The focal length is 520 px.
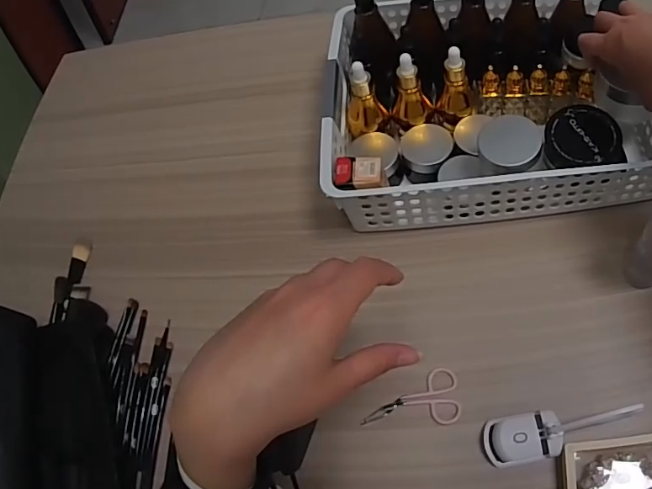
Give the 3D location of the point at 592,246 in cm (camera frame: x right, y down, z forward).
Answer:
(24.0, 0.8, 42.9)

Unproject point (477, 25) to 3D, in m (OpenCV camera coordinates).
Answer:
(0.146, -0.220, 0.472)

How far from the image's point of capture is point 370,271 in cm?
27.7

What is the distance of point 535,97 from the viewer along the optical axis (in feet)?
1.541

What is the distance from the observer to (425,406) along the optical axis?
1.331ft

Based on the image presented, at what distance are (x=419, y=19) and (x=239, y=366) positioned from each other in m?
0.410

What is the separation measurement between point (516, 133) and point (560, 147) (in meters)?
0.042

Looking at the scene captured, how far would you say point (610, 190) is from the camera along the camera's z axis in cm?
41.4

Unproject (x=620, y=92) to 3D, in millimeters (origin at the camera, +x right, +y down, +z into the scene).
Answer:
(257, -131, 389)

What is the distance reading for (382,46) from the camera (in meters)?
0.517

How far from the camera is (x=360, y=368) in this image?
0.862 feet

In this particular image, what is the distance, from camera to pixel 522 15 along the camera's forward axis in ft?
1.516

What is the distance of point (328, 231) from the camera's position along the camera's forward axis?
50.6 centimetres

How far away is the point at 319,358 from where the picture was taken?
0.238 metres
